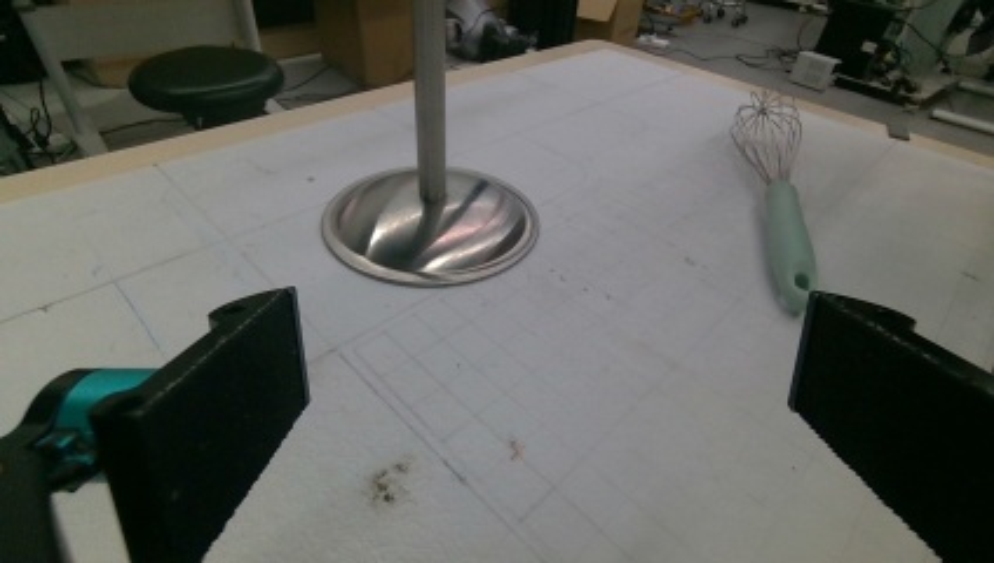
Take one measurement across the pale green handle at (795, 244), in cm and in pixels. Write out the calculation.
Real span ≈ 2.7 cm
Opposite edges: (770, 251), (810, 241)
Span in the image = sqrt((810 - 770)^2 + (251 - 241)^2) = 41 px
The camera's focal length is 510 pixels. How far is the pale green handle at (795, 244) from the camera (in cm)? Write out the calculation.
Distance from the camera = focal length * real span / span in the image = 510 * 2.7 / 41 = 33.6 cm
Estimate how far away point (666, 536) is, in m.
0.195
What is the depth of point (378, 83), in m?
2.190
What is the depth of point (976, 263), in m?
0.360
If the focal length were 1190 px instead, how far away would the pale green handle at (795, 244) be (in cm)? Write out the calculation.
Distance from the camera = focal length * real span / span in the image = 1190 * 2.7 / 41 = 78.4 cm
